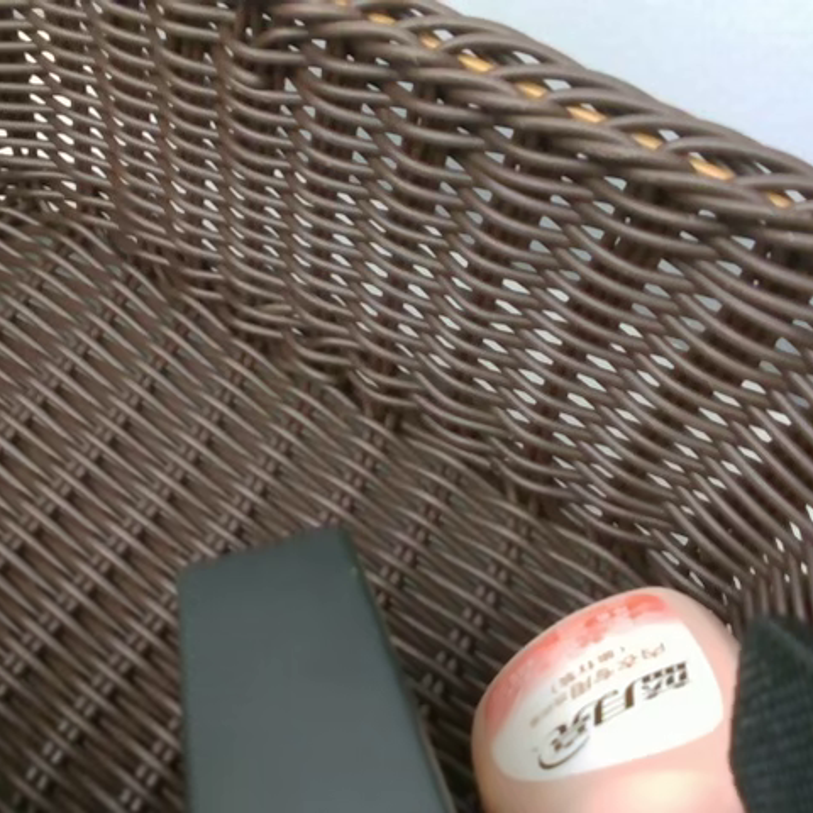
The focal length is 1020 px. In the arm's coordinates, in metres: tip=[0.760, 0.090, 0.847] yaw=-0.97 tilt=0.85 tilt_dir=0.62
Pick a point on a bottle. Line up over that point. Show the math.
Bottle: at (605, 718)
Spot straight below the gripper: (342, 707)
Error right in the image ≈ 0.042 m
Error up in the image ≈ 0.003 m
Image right, in the arm's axes = (cos(yaw), sin(yaw)) = (cos(-0.97), sin(-0.97)) = (0.565, -0.825)
Image up, in the arm's axes = (-sin(yaw), cos(yaw)) = (0.825, 0.565)
Move = error right × image right + error up × image up = 0.042 × (0.565, -0.825) + 0.003 × (0.825, 0.565) = (0.026, -0.033) m
New position = tip + move = (0.760, 0.090) + (0.026, -0.033) = (0.786, 0.057) m
Distance to move = √(0.026² + (-0.033)²) = 0.042 m
Already lined up (within 0.02 m)? 0.042 ≥ 0.02, so no
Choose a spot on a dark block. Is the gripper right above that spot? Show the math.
Dark block: at (300, 712)
Spot straight below the gripper: (342, 707)
Error right in the image ≈ -0.006 m
Error up in the image ≈ -0.001 m
Image right, in the arm's axes = (cos(yaw), sin(yaw)) = (cos(-0.97), sin(-0.97)) = (0.565, -0.825)
Image up, in the arm's axes = (-sin(yaw), cos(yaw)) = (0.825, 0.565)
Move = error right × image right + error up × image up = -0.006 × (0.565, -0.825) + (-0.001) × (0.825, 0.565) = (-0.004, 0.004) m
New position = tip + move = (0.760, 0.090) + (-0.004, 0.004) = (0.756, 0.094) m
Distance to move = √((-0.004)² + 0.004²) = 0.006 m
Lined up (within 0.02 m)? 0.006 < 0.02, so yes
